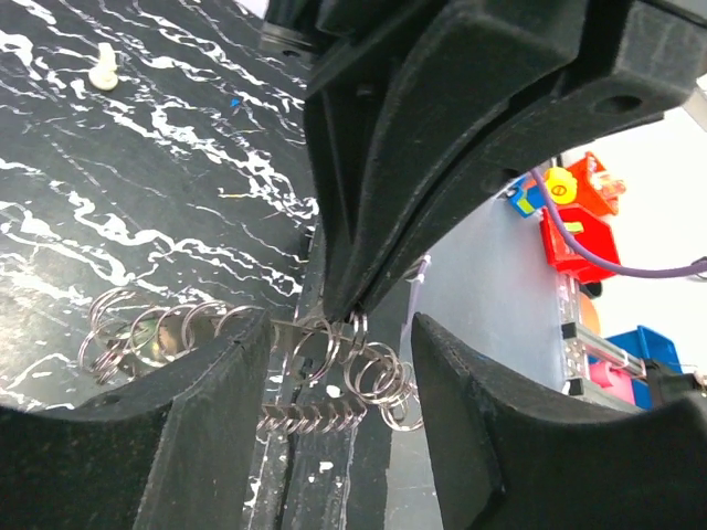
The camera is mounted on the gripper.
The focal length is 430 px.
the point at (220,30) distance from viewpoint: 56.4 centimeters.
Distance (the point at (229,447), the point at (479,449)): 6.0 centimeters.
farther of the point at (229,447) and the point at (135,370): The point at (135,370).
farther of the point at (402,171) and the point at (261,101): The point at (261,101).
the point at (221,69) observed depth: 54.1 centimeters.
